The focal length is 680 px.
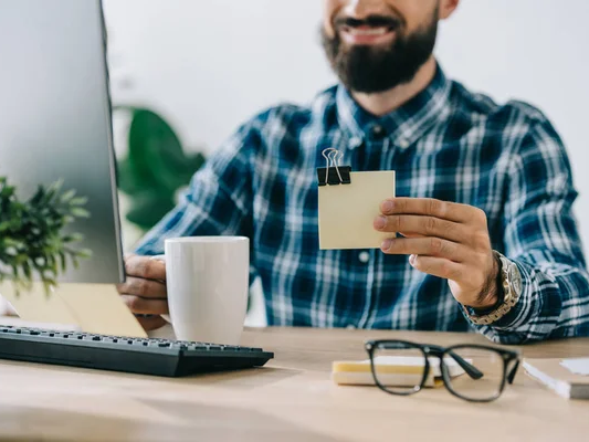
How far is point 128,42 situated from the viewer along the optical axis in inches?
122

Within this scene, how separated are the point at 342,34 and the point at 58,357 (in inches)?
46.9

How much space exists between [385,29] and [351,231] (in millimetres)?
1012

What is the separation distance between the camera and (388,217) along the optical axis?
873 millimetres

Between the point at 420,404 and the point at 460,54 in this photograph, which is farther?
the point at 460,54

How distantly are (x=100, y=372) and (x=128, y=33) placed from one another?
257cm

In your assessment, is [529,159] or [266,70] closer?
[529,159]

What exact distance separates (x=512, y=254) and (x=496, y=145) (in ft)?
0.92

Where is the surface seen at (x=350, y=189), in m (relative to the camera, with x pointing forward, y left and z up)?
(0.87, -0.07, 0.04)

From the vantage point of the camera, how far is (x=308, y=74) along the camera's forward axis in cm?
284

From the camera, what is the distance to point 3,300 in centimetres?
123

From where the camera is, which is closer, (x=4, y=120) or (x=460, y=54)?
(x=4, y=120)

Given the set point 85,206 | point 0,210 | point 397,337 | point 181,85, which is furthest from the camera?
point 181,85

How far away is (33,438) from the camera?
1.94ft

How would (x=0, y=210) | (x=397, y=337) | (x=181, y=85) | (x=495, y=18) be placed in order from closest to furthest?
(x=0, y=210) < (x=397, y=337) < (x=495, y=18) < (x=181, y=85)

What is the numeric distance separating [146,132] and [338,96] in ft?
4.58

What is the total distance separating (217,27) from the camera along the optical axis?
2980mm

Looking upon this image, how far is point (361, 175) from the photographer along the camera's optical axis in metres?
0.86

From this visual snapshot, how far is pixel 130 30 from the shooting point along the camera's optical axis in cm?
310

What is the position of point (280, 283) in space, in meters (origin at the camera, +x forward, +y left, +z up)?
(1.60, 0.03, -0.15)

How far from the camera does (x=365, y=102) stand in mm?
1711

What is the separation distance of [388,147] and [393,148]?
0.04 feet

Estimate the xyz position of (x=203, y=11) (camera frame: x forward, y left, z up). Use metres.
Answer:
(3.00, 0.40, 0.92)
